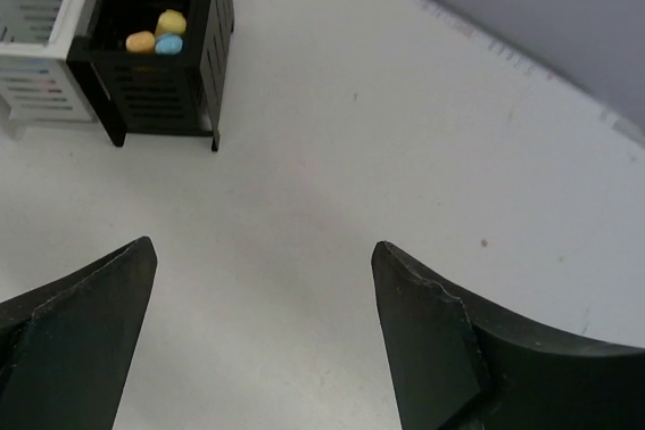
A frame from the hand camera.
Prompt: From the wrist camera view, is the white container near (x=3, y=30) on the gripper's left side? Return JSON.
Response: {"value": true}

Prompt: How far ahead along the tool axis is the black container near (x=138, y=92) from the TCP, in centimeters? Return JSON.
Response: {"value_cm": 24.4}

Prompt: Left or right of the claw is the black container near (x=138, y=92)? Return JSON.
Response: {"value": "left"}

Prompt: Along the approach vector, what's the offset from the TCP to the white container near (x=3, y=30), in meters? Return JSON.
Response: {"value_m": 0.302}

